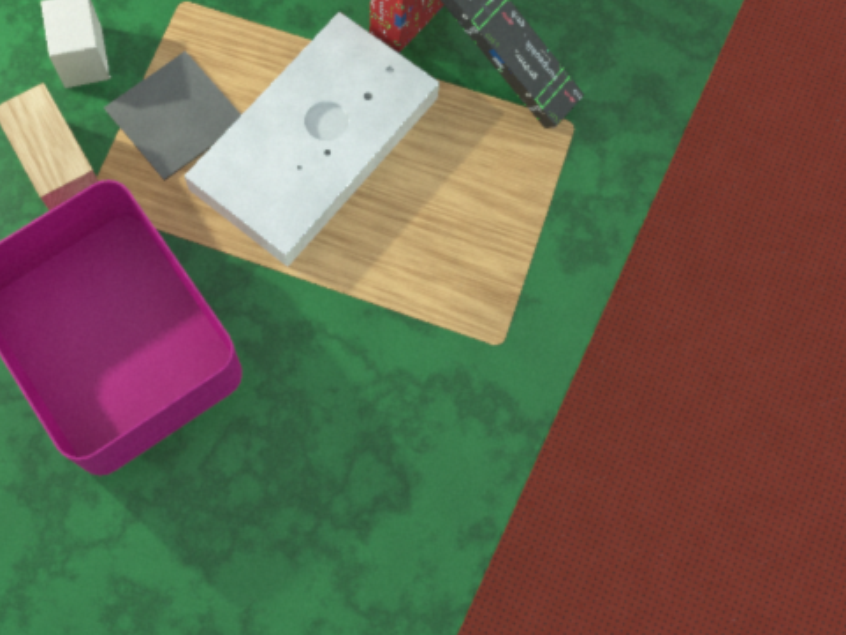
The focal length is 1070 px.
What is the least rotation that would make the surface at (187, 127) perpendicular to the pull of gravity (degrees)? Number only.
0
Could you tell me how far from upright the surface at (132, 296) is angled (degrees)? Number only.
90
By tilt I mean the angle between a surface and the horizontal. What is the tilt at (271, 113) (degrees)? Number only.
0
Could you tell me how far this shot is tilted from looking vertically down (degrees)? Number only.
18
